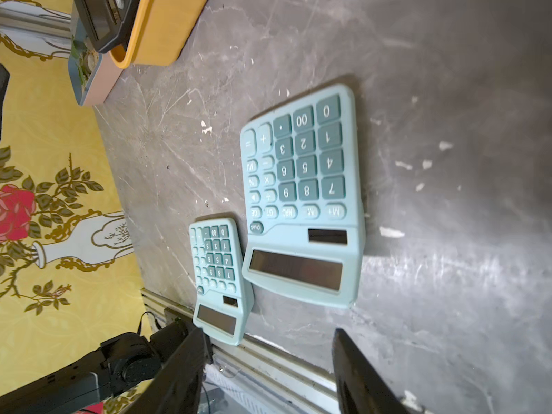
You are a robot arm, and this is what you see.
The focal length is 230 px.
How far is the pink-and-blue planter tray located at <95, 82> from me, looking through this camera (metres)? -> 0.443 metres
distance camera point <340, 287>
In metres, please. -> 0.165 metres
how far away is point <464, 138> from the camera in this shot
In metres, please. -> 0.138 metres
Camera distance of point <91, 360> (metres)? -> 0.361 metres
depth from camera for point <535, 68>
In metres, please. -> 0.117 metres
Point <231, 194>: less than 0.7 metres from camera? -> Yes
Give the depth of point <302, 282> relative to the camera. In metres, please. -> 0.185 metres
